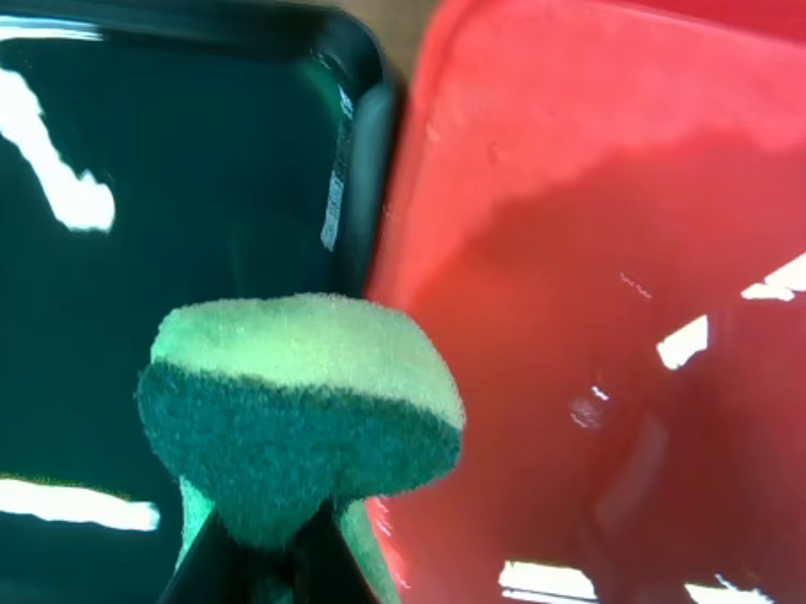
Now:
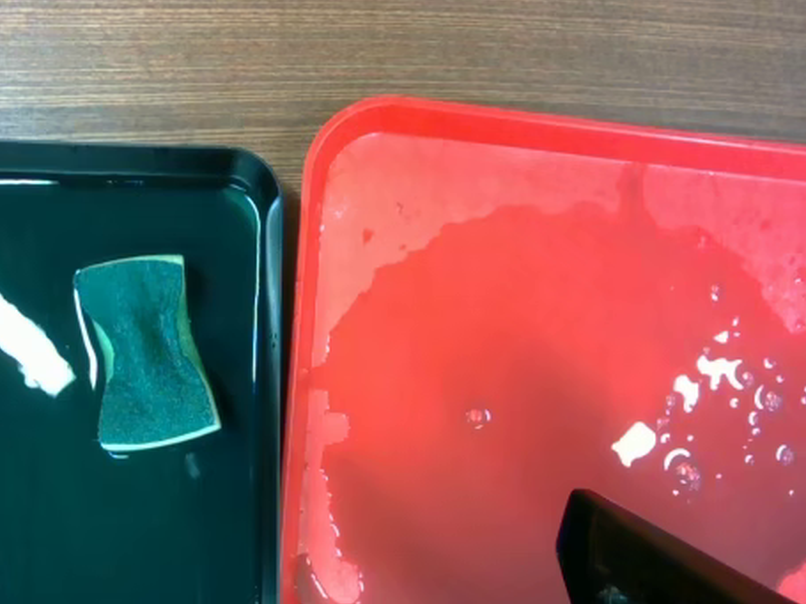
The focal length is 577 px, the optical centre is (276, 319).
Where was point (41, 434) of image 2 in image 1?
[40, 371]
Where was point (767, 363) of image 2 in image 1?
out of view
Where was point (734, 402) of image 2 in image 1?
out of view
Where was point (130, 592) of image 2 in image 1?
[140, 554]
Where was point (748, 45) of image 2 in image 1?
out of view
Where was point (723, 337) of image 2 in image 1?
out of view
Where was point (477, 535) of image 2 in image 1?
[556, 542]
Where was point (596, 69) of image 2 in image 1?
out of view
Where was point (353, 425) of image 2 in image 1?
hidden
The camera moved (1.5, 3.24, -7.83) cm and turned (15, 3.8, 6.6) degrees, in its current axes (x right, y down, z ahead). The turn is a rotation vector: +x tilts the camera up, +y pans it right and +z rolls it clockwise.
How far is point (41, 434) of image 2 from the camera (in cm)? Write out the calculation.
Same point in image 1: (40, 371)
Lens distortion: small
With the camera's turn undone = (40, 371) rotated by (-15, -3.8, -6.6) degrees = (-7, 568)
Shift in y = 568 − 434 = 134 px
Pixels from centre = 568 − 319 = 249 px
Depth = (focal length × move down − pixels from centre × move ahead) / shift = (577 × 3.24 − 249 × (-7.83)) / 134 = (1869.48 − (-1949.67)) / 134 = 3819.15 / 134 = 28.5 cm
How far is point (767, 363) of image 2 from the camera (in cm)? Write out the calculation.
Same point in image 1: out of view, so can't triangulate
Estimated depth ≈ 32.9 cm
